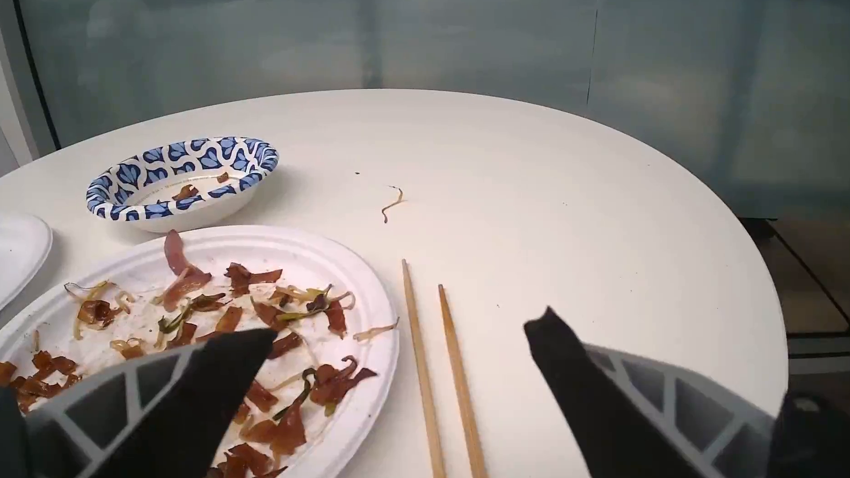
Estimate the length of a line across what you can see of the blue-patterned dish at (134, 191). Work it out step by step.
Physical span ≈ 16.5 cm
Edges: (86, 198), (270, 173)
Span in pixels = √((270 − 86)² + (198 − 173)²) = 186 px
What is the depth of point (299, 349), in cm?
25.6
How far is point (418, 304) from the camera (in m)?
0.288
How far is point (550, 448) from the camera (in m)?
0.192
